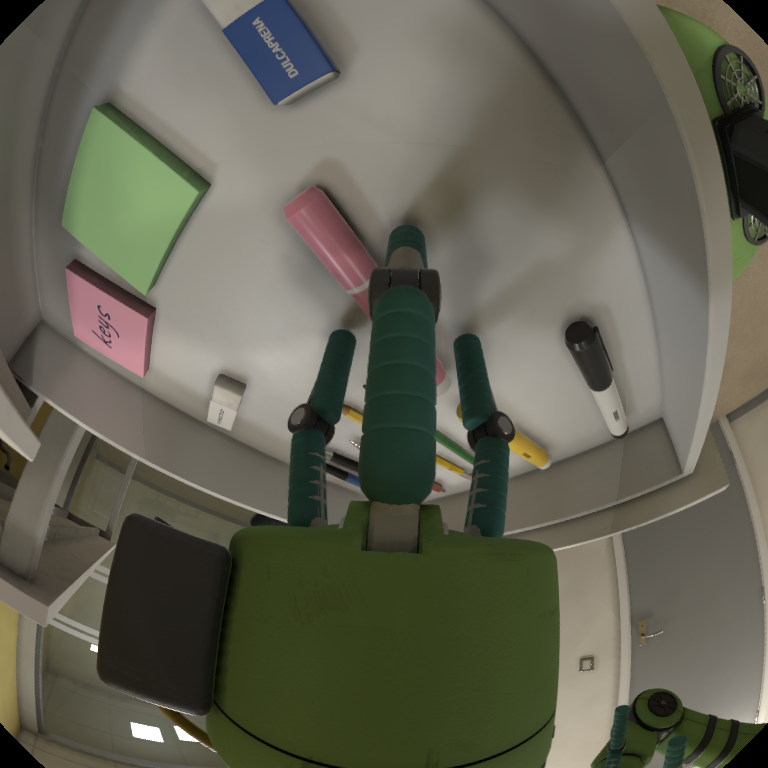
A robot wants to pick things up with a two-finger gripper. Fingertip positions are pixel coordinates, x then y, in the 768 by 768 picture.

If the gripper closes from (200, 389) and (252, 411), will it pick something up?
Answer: Yes

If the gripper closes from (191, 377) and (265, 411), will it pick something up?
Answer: Yes

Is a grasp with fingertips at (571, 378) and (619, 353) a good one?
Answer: Yes

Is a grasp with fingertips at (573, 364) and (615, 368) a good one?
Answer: No

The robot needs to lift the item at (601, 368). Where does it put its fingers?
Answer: [[579, 398], [625, 375]]

